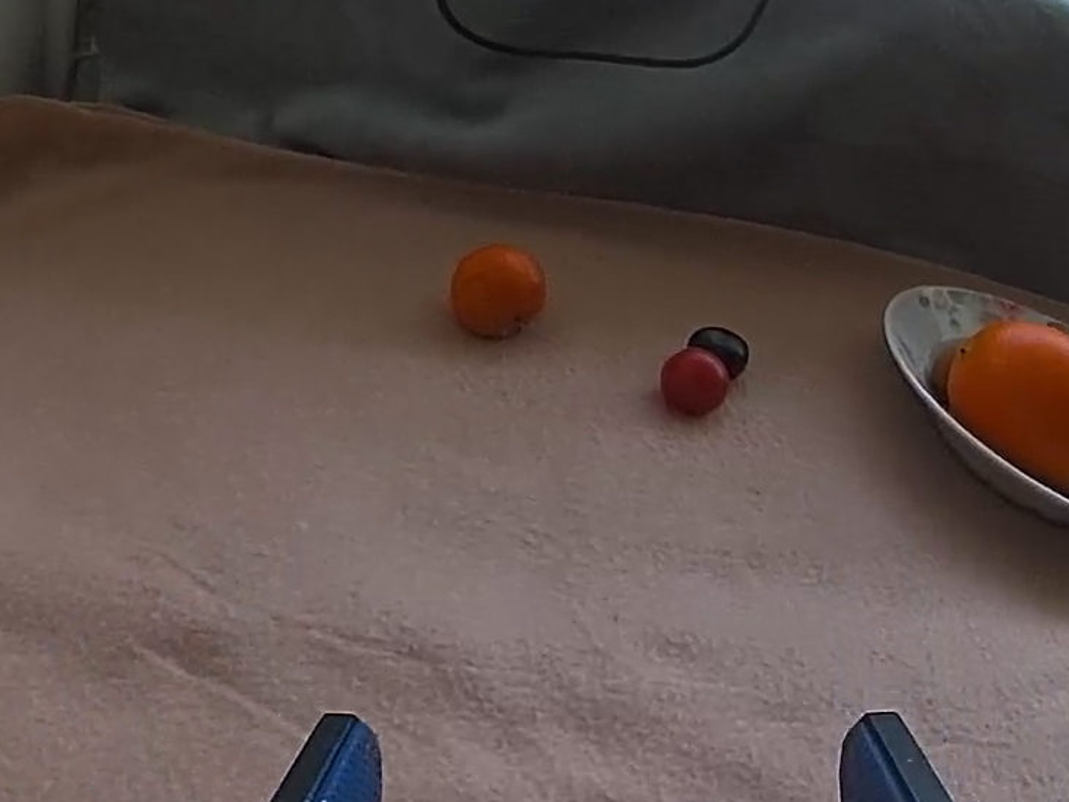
Which side of the red cherry tomato at pixel (696, 382), right or left in the camera view, faces away from the small mandarin at pixel (497, 286)?
[A] left [B] right
Answer:
[B] right
If someone looked at this image through the back of the sheet, on which side of the red cherry tomato at pixel (696, 382) would they see the small mandarin at pixel (497, 286), right or left?
[A] left [B] right
Answer:
[B] right
